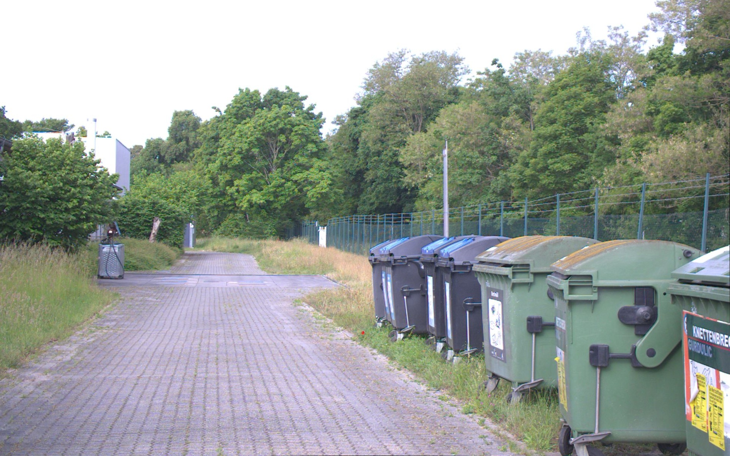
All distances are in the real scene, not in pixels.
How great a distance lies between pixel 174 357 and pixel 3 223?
25421 mm

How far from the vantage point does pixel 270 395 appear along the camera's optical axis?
11.8 m

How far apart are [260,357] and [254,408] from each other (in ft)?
16.5

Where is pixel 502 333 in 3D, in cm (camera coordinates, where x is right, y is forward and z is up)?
(117, 1095, -92)

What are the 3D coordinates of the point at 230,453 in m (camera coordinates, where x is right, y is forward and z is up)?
(-0.86, 8.50, -1.49)

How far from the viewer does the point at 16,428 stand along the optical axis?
966cm

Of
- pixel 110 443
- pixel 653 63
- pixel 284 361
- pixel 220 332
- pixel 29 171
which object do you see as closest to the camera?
pixel 110 443

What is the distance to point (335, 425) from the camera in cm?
1004

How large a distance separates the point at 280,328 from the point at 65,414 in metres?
11.4

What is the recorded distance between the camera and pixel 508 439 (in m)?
9.40

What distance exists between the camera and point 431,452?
9.06 meters

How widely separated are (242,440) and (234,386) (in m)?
3.32

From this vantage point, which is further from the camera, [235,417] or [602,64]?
[602,64]

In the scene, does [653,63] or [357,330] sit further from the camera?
[653,63]

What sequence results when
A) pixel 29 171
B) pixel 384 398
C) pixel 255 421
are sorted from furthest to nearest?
pixel 29 171 > pixel 384 398 > pixel 255 421

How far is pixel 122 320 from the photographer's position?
23207 mm

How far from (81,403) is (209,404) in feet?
3.80

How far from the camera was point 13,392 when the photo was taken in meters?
12.1

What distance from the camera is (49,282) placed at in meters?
20.8

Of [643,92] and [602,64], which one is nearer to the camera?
[643,92]

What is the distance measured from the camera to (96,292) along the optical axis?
92.7 ft

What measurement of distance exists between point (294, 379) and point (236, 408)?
8.31 feet

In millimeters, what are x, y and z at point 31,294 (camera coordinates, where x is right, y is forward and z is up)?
(-5191, 20413, -1109)
